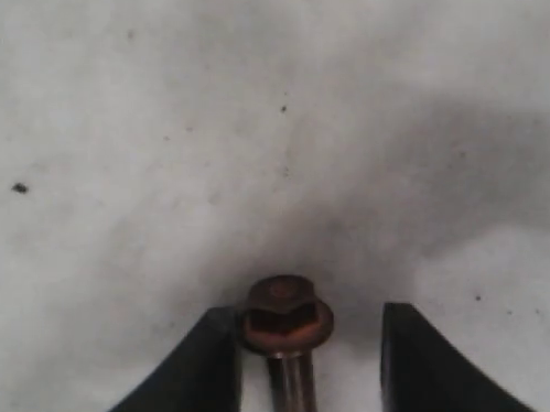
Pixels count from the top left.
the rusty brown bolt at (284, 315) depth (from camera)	11 cm
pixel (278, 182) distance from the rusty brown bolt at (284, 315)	3 cm
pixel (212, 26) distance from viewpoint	11 cm
